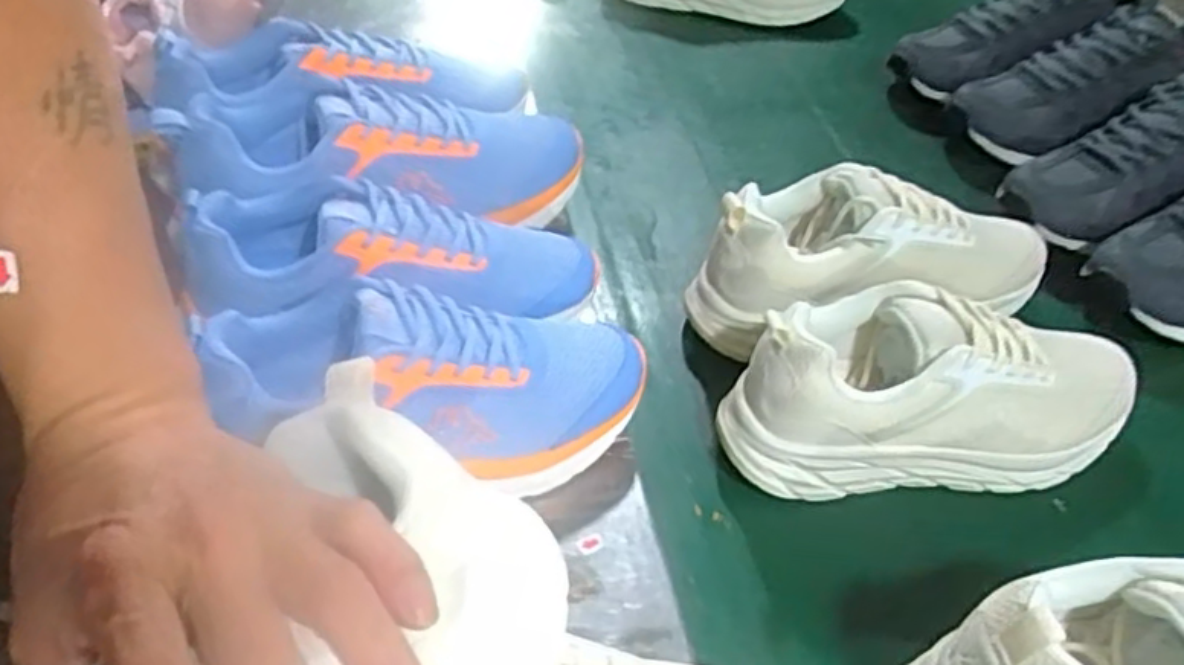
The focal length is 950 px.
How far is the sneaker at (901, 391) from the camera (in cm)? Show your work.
Opposite edges: (722, 399), (1138, 383)
Actual size across the line of sight ~ 25.0 cm
Apparent size = sqrt((1138 - 722)**2 + (399 - 383)**2) = 416 px
Depth = focal length * actual size / apparent size = 950 * 25.0 / 416 = 57.1 cm
